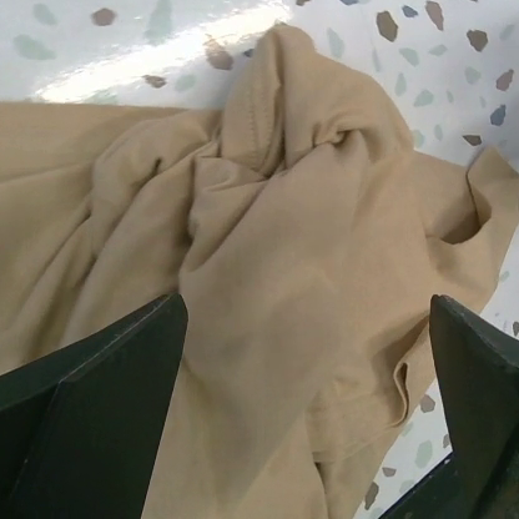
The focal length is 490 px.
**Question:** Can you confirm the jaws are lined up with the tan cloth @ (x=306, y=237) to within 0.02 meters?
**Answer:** no

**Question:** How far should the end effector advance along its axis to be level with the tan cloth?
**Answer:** Something like 0.053 meters.

